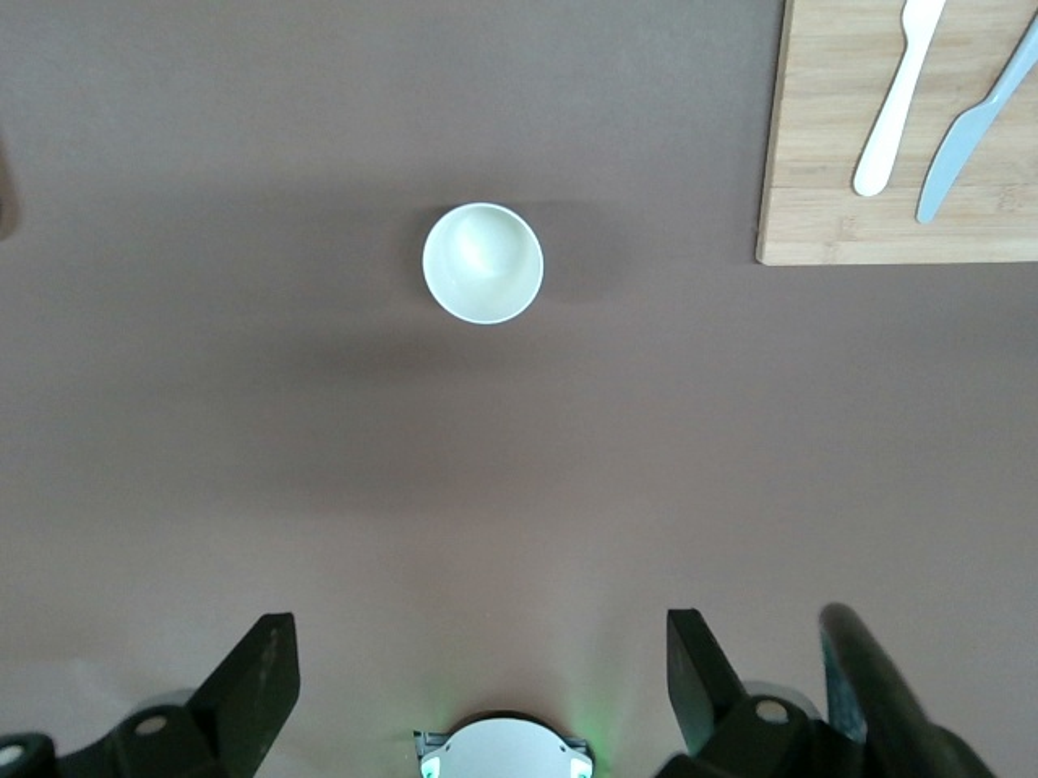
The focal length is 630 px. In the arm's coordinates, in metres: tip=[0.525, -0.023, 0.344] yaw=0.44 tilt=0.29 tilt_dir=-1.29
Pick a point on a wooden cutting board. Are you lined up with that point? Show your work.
Wooden cutting board: at (811, 162)
Spot straight below the gripper: (524, 292)
Error right in the picture ~ 0.200 m
Error up in the picture ~ 0.095 m
Picture right, in the arm's axes = (cos(yaw), sin(yaw)) = (cos(0.44), sin(0.44)) = (0.905, 0.426)
Picture up, in the arm's axes = (-sin(yaw), cos(yaw)) = (-0.426, 0.905)
Move = error right * picture right + error up * picture up = 0.200 * (0.905, 0.426) + 0.095 * (-0.426, 0.905) = (0.141, 0.171) m
Goal = tip + move = (0.525, -0.023) + (0.141, 0.171) = (0.666, 0.148) m
Distance to move = sqrt(0.141**2 + 0.171**2) = 0.222 m
Lined up (within 0.02 m)? 0.222 >= 0.02, so no
